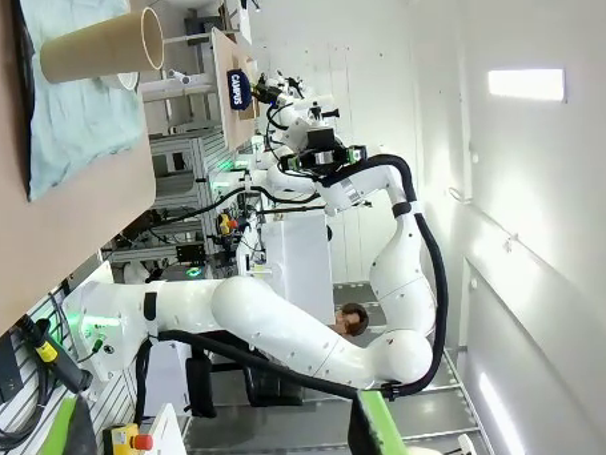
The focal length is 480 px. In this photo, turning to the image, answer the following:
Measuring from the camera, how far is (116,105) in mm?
821

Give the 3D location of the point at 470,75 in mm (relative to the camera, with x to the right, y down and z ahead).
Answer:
(1332, -1206, 3546)

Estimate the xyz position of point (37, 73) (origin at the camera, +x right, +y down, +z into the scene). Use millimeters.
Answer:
(-347, -212, 555)

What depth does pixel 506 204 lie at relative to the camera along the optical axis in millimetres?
3198

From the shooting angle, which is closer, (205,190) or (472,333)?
(205,190)

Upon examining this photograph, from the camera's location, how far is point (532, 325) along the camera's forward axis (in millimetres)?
2860

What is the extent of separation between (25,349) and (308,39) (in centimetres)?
481.7

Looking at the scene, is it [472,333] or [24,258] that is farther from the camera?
[472,333]

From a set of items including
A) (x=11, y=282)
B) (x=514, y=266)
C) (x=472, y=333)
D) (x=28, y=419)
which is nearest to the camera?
(x=11, y=282)

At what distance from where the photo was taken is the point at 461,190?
13.391 ft

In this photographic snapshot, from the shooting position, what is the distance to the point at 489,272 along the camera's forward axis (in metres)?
3.554

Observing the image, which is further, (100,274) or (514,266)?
(514,266)

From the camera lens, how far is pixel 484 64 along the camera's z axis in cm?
327.9

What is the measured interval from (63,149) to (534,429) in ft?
10.365

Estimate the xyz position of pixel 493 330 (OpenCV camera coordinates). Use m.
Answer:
(1.492, 0.774, 3.508)

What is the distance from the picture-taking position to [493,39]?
119.83 inches

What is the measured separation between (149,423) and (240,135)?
5.698 feet

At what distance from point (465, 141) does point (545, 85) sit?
1.356m

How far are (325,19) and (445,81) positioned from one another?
1.529 m

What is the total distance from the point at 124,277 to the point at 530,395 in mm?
2757

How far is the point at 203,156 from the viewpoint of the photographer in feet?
8.105

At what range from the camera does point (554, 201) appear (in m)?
2.537

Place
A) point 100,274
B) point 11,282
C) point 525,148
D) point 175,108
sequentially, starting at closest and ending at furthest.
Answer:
1. point 11,282
2. point 100,274
3. point 525,148
4. point 175,108
